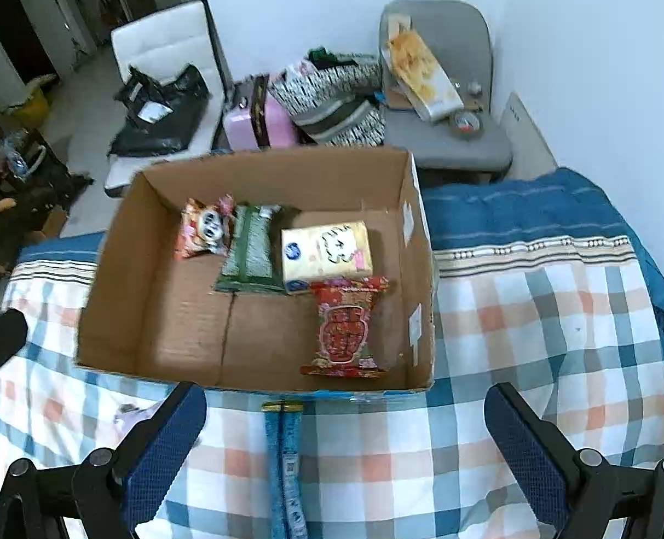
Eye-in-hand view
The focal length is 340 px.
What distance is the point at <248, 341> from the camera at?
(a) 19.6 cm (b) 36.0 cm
b
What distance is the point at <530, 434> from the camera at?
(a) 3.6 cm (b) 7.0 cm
b
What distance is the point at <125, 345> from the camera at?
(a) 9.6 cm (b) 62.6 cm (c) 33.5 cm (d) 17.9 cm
c
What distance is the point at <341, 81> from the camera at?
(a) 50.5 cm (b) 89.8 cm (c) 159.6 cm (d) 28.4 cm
b
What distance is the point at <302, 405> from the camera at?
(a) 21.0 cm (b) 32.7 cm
b
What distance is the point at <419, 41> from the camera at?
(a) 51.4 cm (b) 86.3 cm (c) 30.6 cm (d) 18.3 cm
b
